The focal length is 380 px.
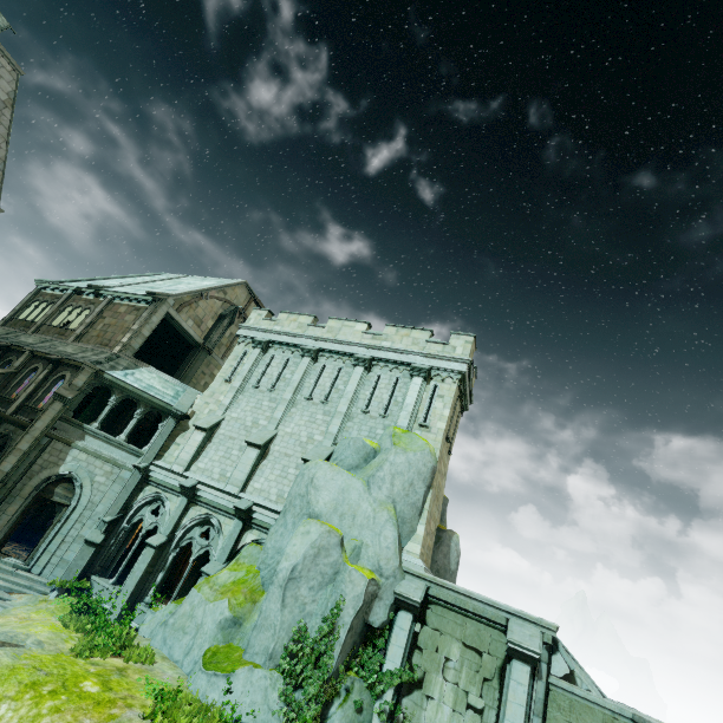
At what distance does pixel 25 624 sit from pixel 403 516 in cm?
1261

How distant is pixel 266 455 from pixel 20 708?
1066 cm

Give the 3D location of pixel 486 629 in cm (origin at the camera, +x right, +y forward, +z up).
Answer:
(390, 1176, -840)

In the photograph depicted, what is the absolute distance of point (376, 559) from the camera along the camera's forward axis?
1260cm

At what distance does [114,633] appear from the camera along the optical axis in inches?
475

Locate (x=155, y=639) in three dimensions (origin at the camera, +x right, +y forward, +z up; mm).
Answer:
(-7036, 12798, -9506)

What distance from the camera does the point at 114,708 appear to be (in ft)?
27.5

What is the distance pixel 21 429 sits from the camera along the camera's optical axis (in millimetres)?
17386

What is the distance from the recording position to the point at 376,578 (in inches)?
481

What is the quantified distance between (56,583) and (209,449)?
298 inches

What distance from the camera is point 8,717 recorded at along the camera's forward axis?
7533 mm

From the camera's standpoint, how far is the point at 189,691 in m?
10.5

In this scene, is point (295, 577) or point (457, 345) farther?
point (457, 345)

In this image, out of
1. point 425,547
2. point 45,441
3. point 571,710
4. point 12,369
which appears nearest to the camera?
point 571,710

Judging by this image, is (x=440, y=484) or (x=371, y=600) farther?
(x=440, y=484)

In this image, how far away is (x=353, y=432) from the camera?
1747 cm

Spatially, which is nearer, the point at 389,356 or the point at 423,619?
the point at 423,619

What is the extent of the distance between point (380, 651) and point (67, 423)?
17035 millimetres

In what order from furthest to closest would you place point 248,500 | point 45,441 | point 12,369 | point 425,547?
point 12,369 > point 45,441 > point 248,500 > point 425,547

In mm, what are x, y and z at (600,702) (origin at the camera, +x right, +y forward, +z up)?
(6608, 10348, -9428)

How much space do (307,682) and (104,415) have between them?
15580 mm

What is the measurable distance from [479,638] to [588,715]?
3176mm

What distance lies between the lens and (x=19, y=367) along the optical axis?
20.5 meters
